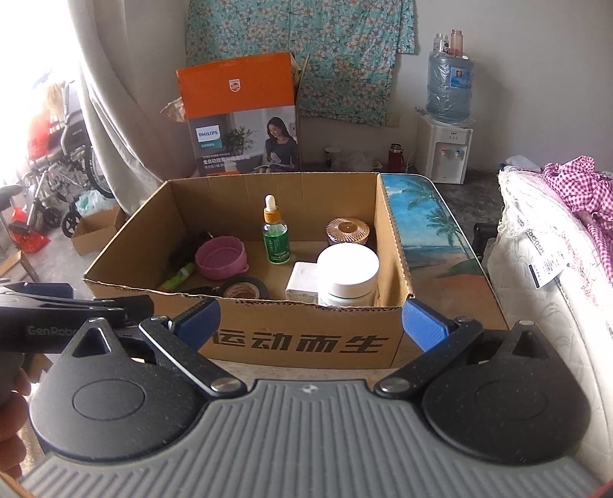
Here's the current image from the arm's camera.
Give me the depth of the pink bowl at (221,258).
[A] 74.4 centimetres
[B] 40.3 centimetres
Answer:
B
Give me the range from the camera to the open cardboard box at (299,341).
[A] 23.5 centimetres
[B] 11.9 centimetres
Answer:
A
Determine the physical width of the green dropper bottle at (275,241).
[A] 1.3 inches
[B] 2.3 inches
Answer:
A
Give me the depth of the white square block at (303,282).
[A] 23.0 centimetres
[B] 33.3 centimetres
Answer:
B
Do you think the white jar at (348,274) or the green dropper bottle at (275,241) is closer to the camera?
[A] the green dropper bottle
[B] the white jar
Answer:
B
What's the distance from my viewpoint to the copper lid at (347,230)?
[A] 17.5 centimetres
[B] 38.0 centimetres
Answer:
B
